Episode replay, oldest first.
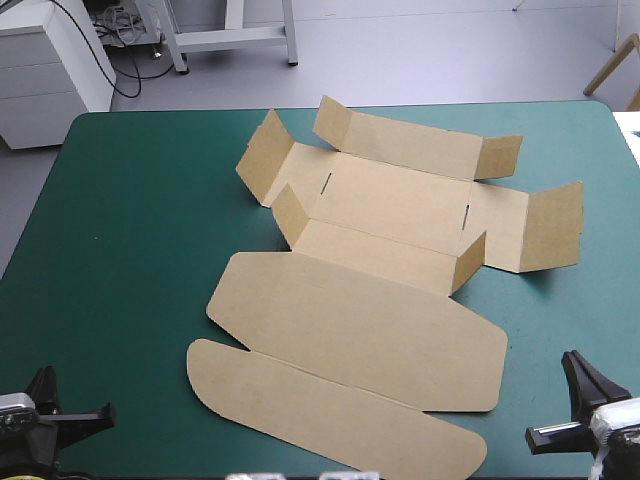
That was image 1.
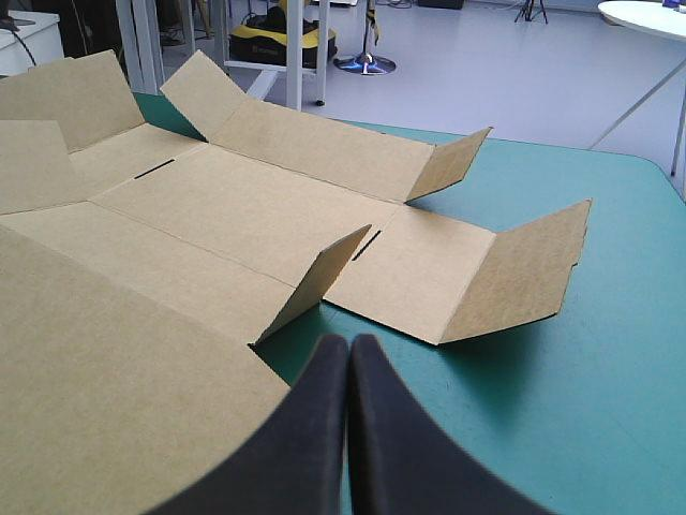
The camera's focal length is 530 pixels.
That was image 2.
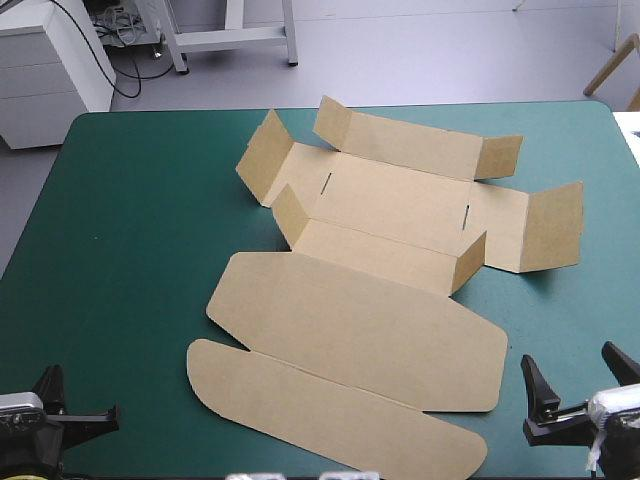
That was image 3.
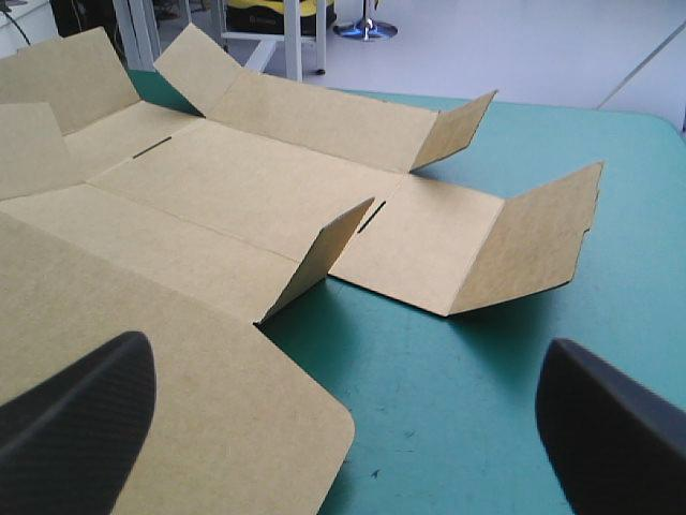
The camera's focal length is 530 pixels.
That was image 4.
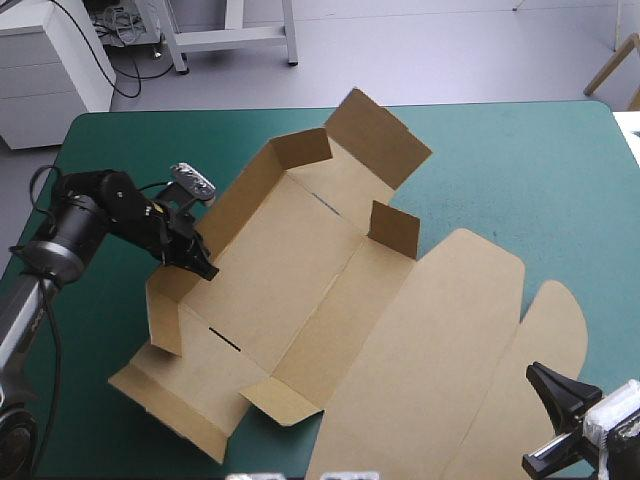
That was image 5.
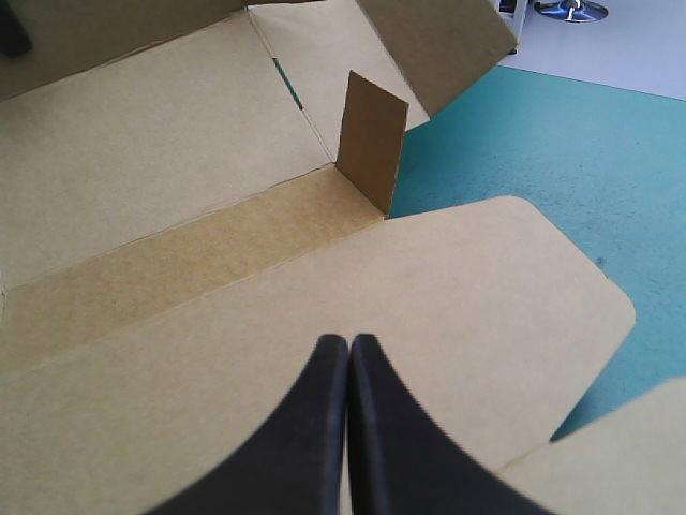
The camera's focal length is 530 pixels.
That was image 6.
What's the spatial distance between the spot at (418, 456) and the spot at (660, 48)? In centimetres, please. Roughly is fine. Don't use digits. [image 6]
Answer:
Two hundred ninety-three centimetres
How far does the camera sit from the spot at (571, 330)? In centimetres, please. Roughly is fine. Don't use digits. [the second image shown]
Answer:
Forty-three centimetres
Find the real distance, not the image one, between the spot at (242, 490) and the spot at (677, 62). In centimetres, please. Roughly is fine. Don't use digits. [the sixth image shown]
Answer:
Two hundred eighty-four centimetres
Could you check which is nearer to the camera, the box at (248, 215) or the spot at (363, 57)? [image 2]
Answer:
The box at (248, 215)
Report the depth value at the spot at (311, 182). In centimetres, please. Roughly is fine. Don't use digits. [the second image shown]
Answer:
Sixty centimetres
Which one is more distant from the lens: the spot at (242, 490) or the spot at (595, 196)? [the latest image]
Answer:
The spot at (595, 196)
